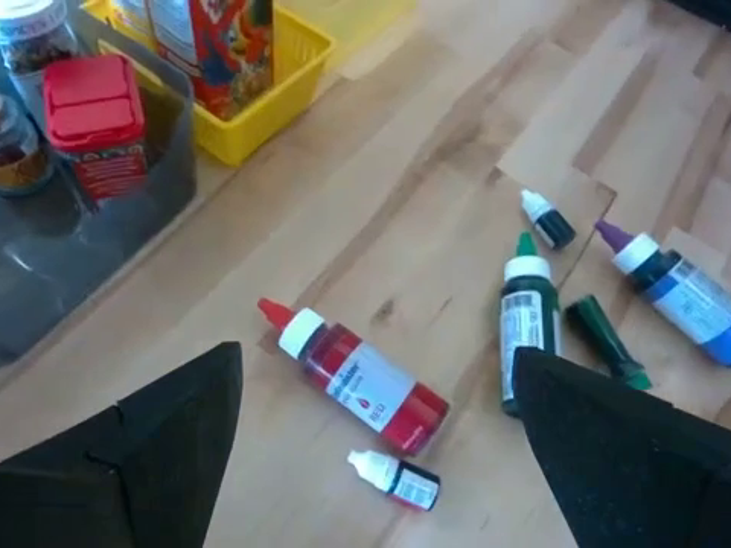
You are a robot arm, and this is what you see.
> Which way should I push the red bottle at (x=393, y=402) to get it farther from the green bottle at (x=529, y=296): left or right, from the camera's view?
left
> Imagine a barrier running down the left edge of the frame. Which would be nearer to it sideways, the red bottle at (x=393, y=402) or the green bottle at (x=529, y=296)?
the red bottle
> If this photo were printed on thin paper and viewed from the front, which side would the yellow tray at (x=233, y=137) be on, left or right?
left
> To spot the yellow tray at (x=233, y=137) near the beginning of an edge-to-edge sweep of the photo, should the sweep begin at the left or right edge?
left
